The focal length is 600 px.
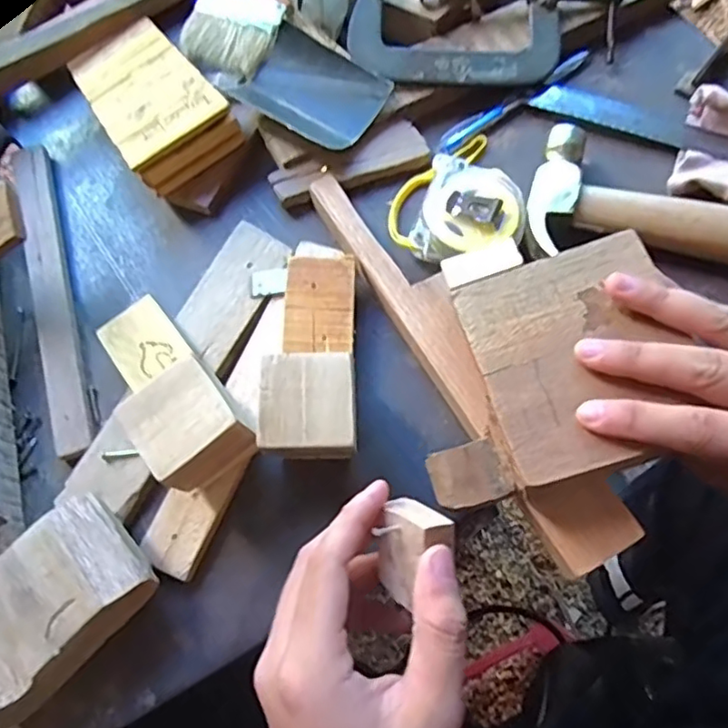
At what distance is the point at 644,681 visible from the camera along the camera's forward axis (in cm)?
44.3

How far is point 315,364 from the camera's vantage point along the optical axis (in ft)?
1.024

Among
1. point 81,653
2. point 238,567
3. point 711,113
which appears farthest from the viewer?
point 711,113

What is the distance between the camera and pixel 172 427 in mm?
302

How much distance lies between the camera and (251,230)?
40.1cm

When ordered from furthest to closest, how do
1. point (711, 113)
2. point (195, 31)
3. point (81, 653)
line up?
point (195, 31) → point (711, 113) → point (81, 653)

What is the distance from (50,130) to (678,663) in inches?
24.72

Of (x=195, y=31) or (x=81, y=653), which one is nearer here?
(x=81, y=653)

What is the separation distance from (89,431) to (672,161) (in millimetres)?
411

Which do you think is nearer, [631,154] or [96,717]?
[96,717]

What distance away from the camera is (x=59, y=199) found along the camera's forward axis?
441 mm

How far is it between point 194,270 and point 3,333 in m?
0.126

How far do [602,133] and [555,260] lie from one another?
160 mm

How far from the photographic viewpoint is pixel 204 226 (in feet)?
1.388

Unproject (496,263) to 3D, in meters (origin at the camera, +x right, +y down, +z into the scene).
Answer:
(0.070, -0.053, 0.321)

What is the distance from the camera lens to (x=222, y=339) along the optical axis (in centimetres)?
37.5

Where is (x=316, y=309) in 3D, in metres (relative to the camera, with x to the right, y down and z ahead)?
(-0.028, -0.033, 0.361)

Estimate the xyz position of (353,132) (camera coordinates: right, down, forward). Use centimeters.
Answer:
(-0.7, -16.0, 41.4)

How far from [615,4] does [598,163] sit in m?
0.130

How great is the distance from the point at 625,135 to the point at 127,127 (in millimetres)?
338

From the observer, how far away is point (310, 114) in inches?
16.58

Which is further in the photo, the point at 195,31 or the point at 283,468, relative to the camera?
the point at 195,31

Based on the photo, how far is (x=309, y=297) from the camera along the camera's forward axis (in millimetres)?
363
